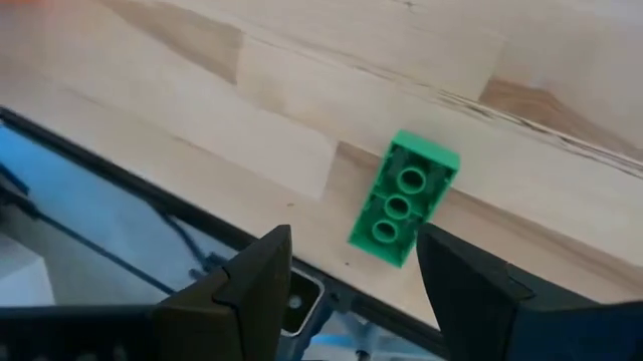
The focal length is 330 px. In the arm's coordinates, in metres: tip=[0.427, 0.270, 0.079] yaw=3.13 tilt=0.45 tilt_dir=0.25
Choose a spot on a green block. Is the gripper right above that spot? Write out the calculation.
Green block: at (420, 164)
Spot straight below the gripper: (398, 174)
Error right in the image ~ 0.009 m
Error up in the image ~ 0.006 m
Image right, in the arm's axes = (cos(yaw), sin(yaw)) = (cos(3.13), sin(3.13)) = (-1.000, 0.012)
Image up, in the arm's axes = (-sin(yaw), cos(yaw)) = (-0.012, -1.000)
Move = error right * image right + error up * image up = 0.009 * (-1.000, 0.012) + 0.006 * (-0.012, -1.000) = (-0.009, -0.006) m
Target = tip + move = (0.427, 0.270) + (-0.009, -0.006) = (0.418, 0.264) m
Length of the move = sqrt((-0.009)**2 + (-0.006)**2) = 0.011 m
Lined up (within 0.02 m)? 0.011 < 0.02, so yes
